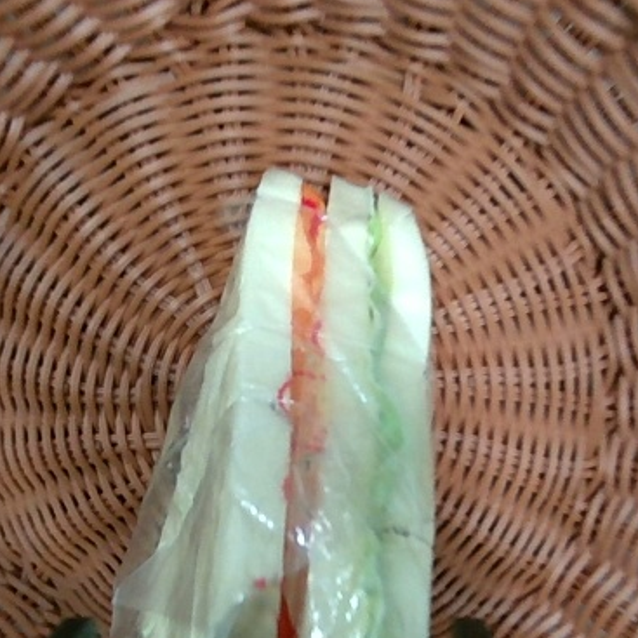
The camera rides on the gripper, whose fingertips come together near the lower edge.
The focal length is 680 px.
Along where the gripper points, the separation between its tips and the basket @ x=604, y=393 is 2.5 in.
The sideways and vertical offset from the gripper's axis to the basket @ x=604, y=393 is 4.0 in to the right and 2.0 in up.
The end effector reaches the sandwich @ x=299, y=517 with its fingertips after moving 0.2 in to the right, 1.6 in up and 1.2 in back.
